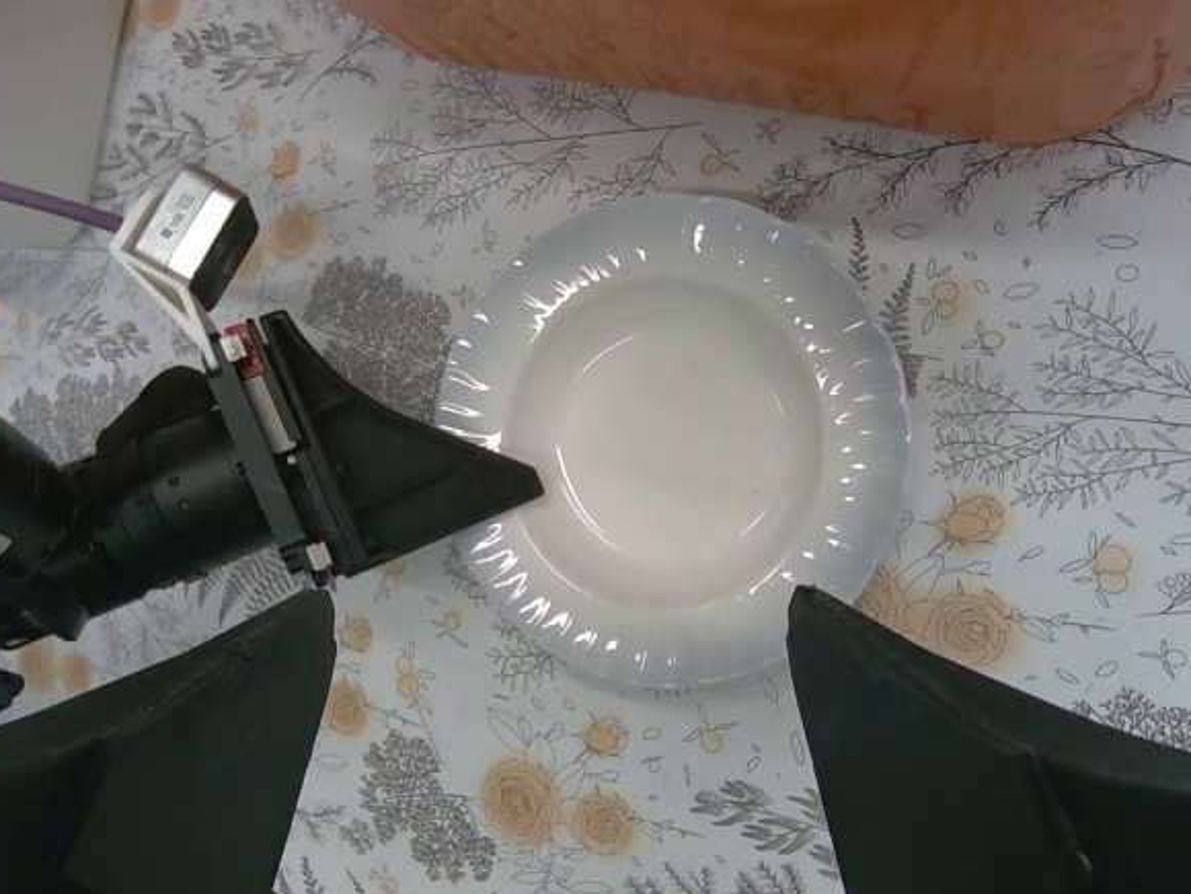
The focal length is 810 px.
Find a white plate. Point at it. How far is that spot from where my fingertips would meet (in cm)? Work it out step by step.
Where the fingertips would meet: at (559, 606), depth ≈ 14.9 cm
White plate: at (674, 354), depth ≈ 32.5 cm
Forward = object depth − fingertip depth = 32.5 − 14.9 = 17.6 cm
Right of the fingertips ≈ 4.4 cm
Down from the fingertips ≈ -7.8 cm
Straight-line distance = √(forward² + right² + down²) = √(17.6² + 4.4² + (-7.8)²) = 19.7 cm
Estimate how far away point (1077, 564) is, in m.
0.28
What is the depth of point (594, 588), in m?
0.33
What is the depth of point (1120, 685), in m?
0.27
